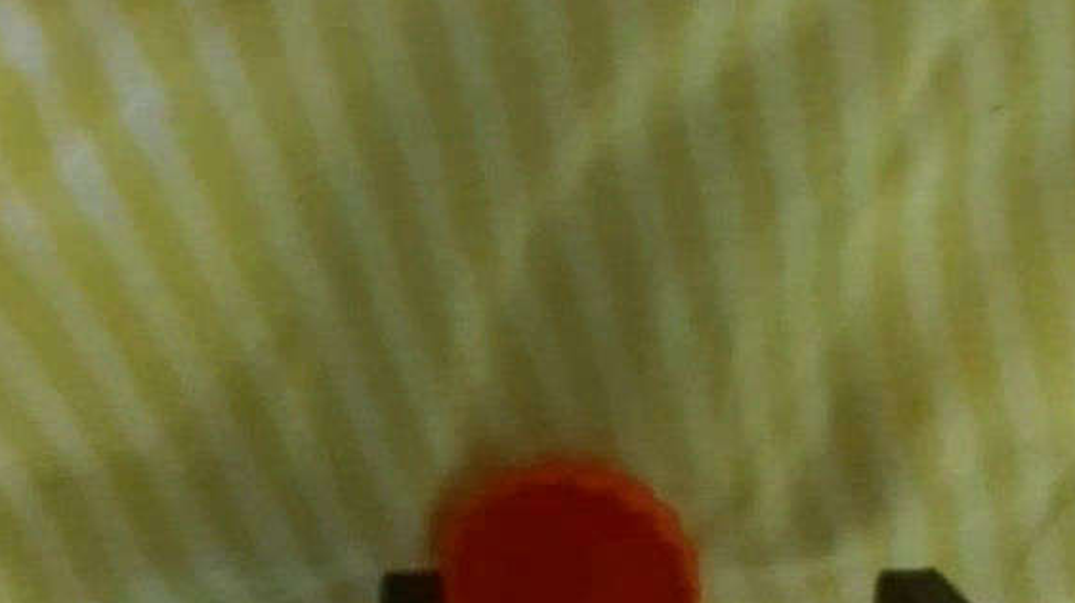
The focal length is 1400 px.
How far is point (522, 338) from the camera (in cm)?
15.6
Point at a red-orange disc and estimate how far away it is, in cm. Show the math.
Pixel: (566, 542)
Edges: (443, 582), (697, 582)
Apparent size = 697 - 443 = 254 px
Real size ≈ 3.0 cm
Depth = focal length * real size / apparent size = 1400 * 3.0 / 254 = 16.5 cm
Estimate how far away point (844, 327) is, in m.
0.161
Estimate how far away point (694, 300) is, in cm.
15.7
